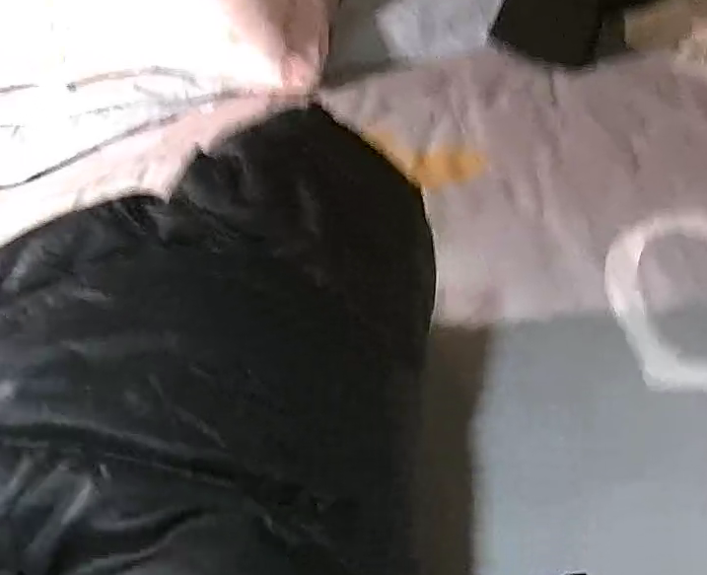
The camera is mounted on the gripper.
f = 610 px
Operator: How far is the point at (694, 382) from me, looking through this camera? Answer in meters. Round it. Digits only.
Robot: 0.19
Operator: What is the depth value of the point at (173, 76)? Answer in meters. Round it. Digits only.
Robot: 0.58
Operator: Which one is farther, camera-wise: the point at (238, 75) or the point at (632, 93)?
Robot: point at (238, 75)
Operator: How far does the point at (406, 92) lie from the point of view of this shot? Answer in meters. Round it. Digits only.
Robot: 0.49
